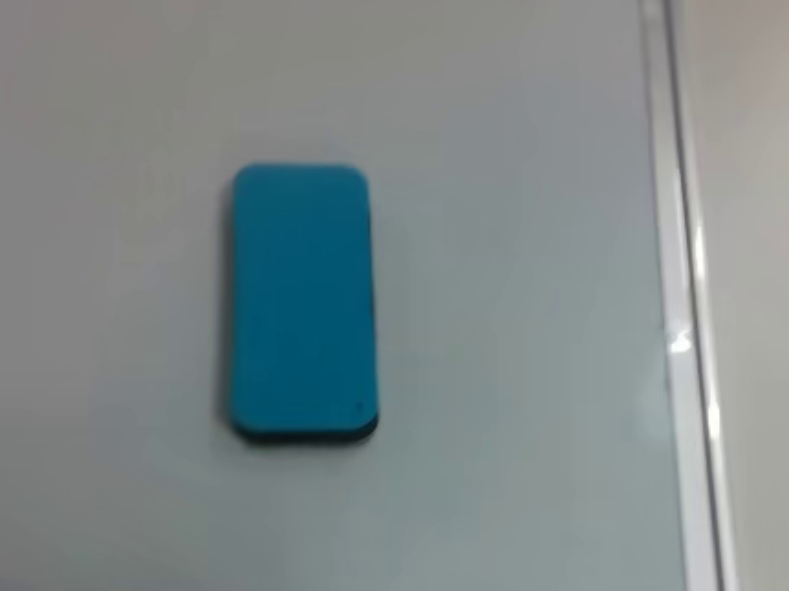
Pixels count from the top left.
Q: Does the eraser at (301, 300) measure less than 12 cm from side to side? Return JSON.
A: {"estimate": true}
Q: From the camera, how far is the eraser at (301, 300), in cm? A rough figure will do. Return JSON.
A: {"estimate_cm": 40}
